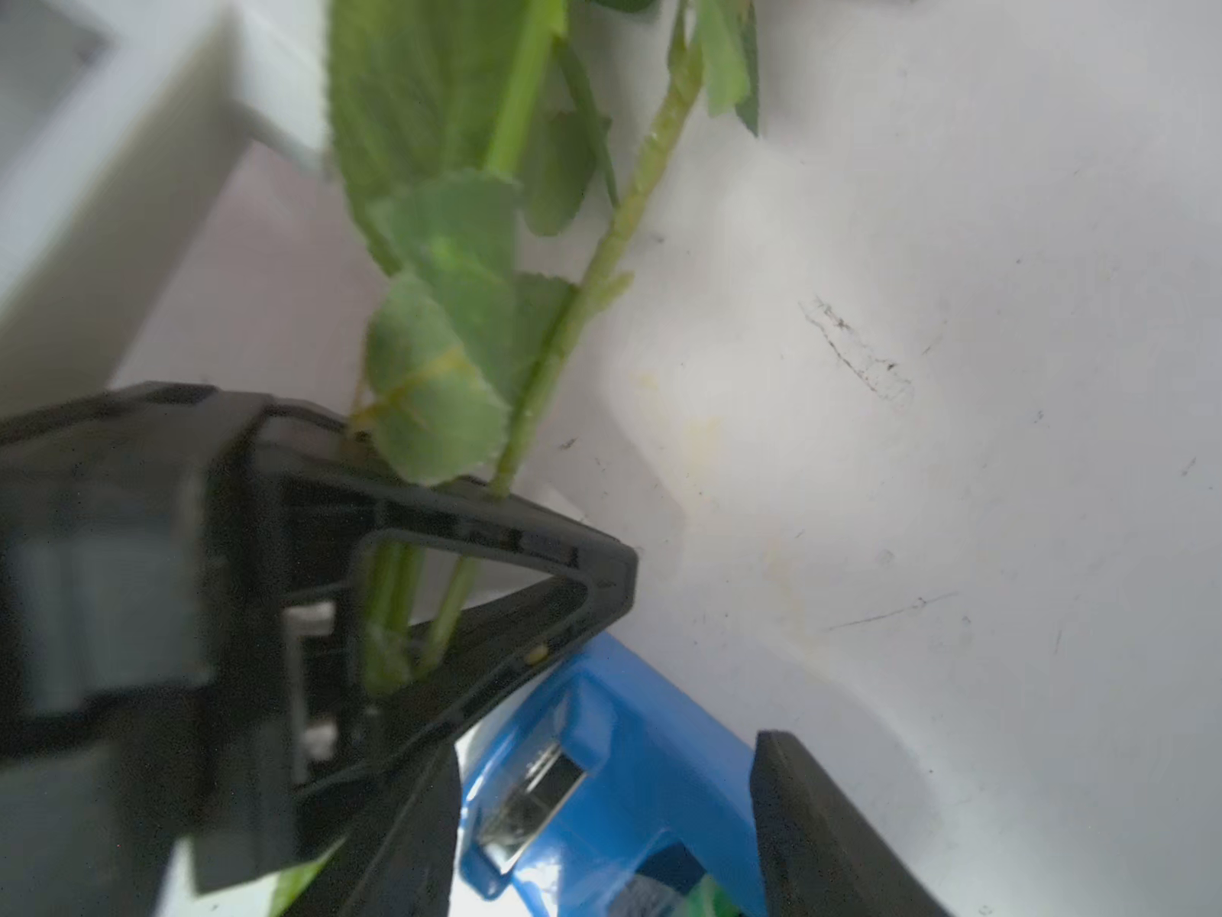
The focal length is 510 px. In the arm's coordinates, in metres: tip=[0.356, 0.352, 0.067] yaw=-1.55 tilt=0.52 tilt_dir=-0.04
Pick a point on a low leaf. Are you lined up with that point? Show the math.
Low leaf: pixel (722, 90)
Spot straight below the gripper: (563, 689)
Error right in the picture ~ 0.029 m
Error up in the picture ~ 0.121 m
Picture right, in the arm's axes = (cos(yaw), sin(yaw)) = (cos(-1.55), sin(-1.55)) = (0.021, -1.000)
Picture up, in the arm's axes = (-sin(yaw), cos(yaw)) = (1.000, 0.021)
Move = error right * picture right + error up * picture up = 0.029 * (0.021, -1.000) + 0.121 * (1.000, 0.021) = (0.122, -0.026) m
Target = tip + move = (0.356, 0.352) + (0.122, -0.026) = (0.478, 0.326) m
Length of the move = sqrt(0.122**2 + (-0.026)**2) = 0.125 m
Lined up (within 0.02 m)? 0.125 >= 0.02, so no
